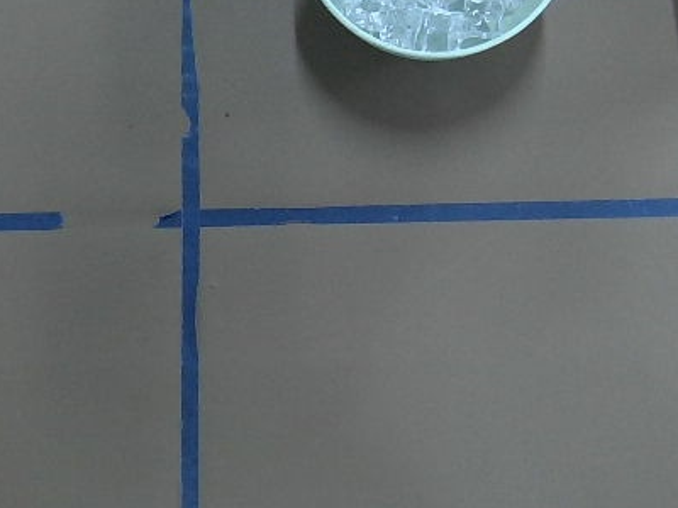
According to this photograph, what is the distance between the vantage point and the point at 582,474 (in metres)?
0.421

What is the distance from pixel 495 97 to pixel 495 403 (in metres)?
0.167

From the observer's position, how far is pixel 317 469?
1.402 ft

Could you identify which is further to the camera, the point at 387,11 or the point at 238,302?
the point at 238,302

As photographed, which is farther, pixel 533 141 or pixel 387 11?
pixel 533 141

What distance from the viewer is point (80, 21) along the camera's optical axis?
1.433ft

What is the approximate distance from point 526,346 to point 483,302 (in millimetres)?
33

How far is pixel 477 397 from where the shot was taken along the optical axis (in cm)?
42.4

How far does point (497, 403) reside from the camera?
424 mm

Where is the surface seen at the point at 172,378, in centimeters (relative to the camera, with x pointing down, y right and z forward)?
(6.8, -9.1, 43.2)

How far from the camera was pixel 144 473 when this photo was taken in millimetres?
432

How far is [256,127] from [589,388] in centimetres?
22.9

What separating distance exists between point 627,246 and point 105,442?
0.303 metres

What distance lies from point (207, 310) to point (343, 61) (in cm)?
15.6

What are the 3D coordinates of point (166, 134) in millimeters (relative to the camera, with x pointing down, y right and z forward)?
(-66, -96, 434)

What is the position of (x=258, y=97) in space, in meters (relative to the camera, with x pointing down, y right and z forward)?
(-0.087, -0.045, 0.432)

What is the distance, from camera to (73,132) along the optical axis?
0.436 metres

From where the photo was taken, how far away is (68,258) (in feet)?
1.428

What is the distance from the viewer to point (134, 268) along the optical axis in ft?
1.422

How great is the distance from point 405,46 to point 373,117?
51 millimetres
